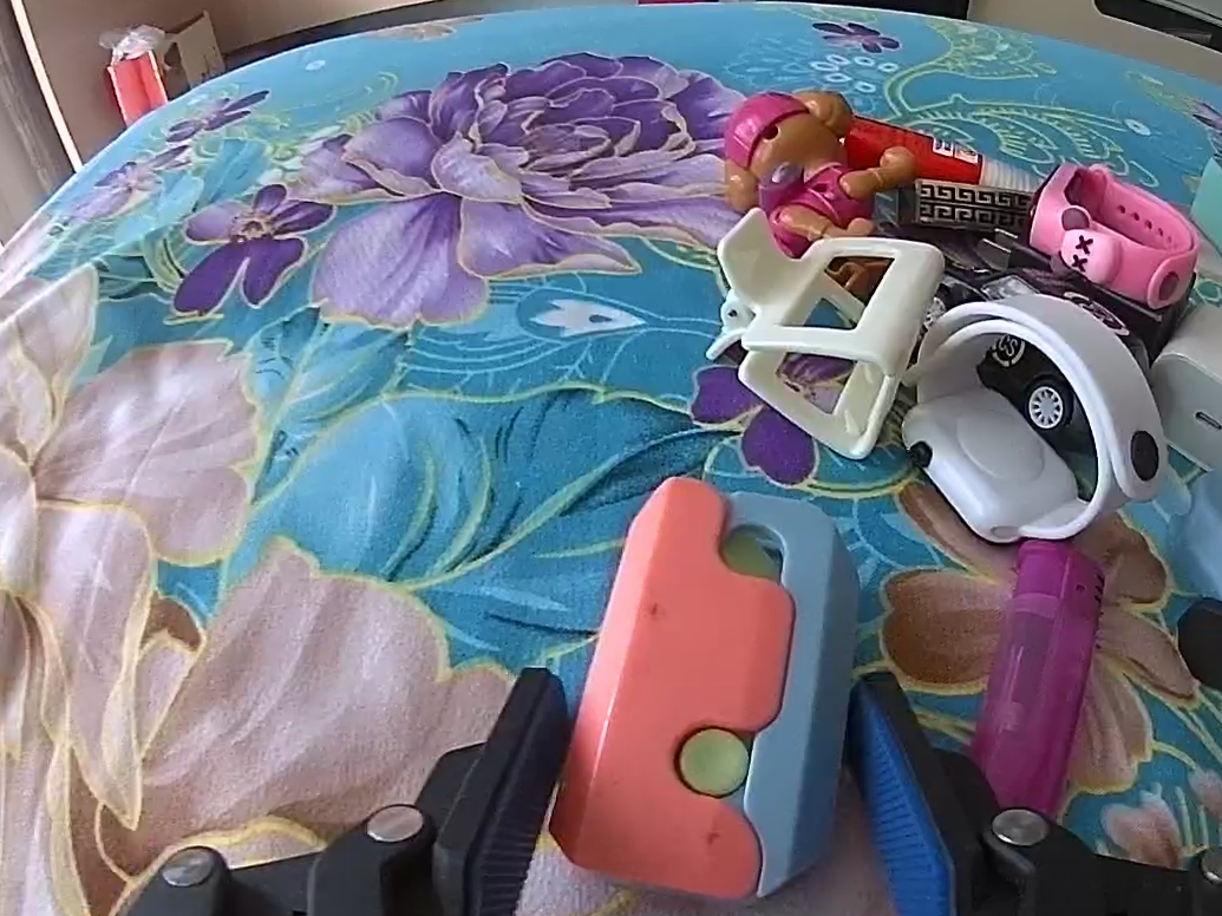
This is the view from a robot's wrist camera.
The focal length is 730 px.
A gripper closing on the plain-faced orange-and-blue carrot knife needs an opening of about 42 mm.
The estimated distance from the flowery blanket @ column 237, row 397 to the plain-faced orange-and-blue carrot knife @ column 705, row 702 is 158 mm.
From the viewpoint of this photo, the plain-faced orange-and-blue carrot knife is 106 mm away.
